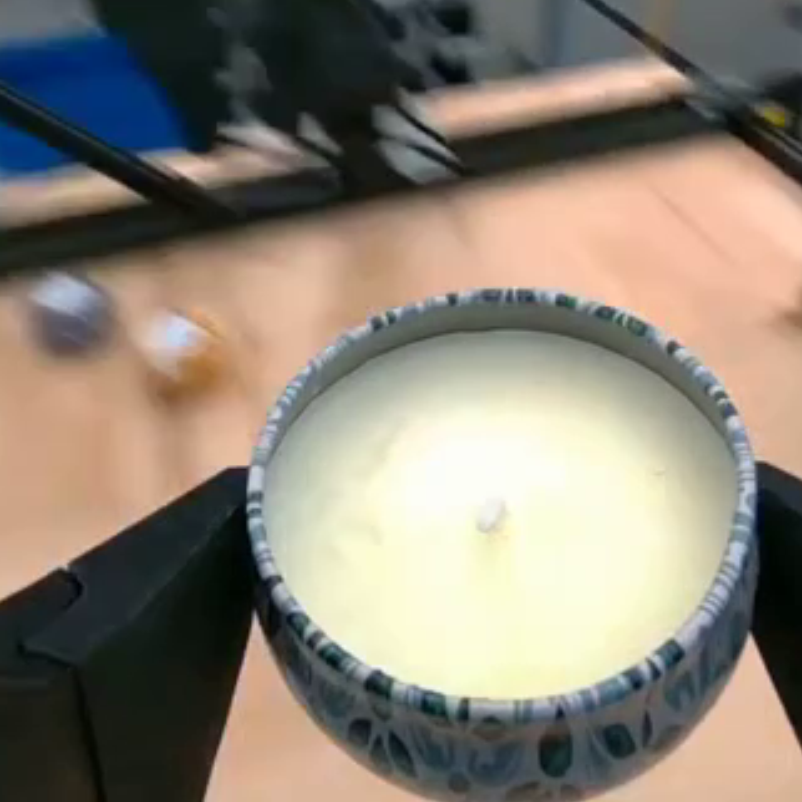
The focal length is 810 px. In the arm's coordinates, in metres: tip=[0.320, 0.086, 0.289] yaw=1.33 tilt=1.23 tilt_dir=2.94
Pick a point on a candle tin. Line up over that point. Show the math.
Candle tin: at (499, 519)
Spot straight below the gripper: (487, 498)
Gap right in the picture ≈ 0.001 m
Gap up in the picture ≈ -0.010 m
Picture right, in the arm's axes = (cos(yaw), sin(yaw)) = (cos(1.33), sin(1.33)) = (0.238, 0.971)
Picture up, in the arm's axes = (-sin(yaw), cos(yaw)) = (-0.971, 0.238)
Move = gap right × picture right + gap up × picture up = 0.001 × (0.238, 0.971) + (-0.010) × (-0.971, 0.238) = (0.010, -0.001) m
Goal = tip + move = (0.320, 0.086) + (0.010, -0.001) = (0.330, 0.085) m
Length of the move = √(0.010² + (-0.001)²) = 0.010 m
Already lined up (within 0.02 m)? 0.010 < 0.02, so yes
